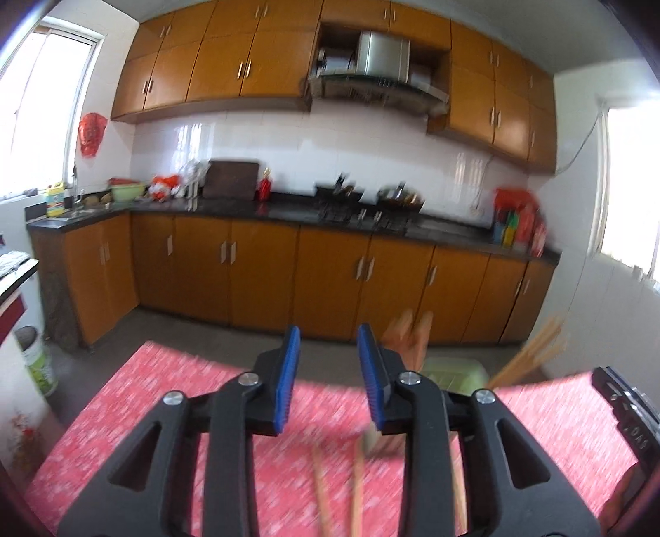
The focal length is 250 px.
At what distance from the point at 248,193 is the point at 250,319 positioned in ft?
2.988

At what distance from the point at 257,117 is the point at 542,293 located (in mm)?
2603

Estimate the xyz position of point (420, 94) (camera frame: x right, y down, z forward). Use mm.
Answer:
(554, -1055, 1191)

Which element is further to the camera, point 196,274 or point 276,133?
point 276,133

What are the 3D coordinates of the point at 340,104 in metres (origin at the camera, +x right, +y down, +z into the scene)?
(0.081, -1.235, 1.605)

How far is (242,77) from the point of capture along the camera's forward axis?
1197mm

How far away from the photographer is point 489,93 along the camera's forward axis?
3.955 feet

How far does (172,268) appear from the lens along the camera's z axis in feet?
4.576

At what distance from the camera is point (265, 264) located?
138.6cm

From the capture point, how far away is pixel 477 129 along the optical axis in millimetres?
1312

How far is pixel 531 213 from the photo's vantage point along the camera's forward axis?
1.460 meters

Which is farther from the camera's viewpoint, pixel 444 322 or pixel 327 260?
pixel 444 322

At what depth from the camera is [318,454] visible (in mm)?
290

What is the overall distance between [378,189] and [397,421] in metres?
1.893

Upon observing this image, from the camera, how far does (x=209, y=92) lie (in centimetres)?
122.0

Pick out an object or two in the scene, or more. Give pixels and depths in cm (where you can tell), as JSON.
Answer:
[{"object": "red patterned tablecloth", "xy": [130, 399], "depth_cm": 28.1}, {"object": "dark countertop", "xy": [289, 211]}, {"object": "green utensil holder", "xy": [456, 372], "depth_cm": 28.7}]

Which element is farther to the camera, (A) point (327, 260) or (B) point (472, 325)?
(B) point (472, 325)

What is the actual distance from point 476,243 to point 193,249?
5.849ft
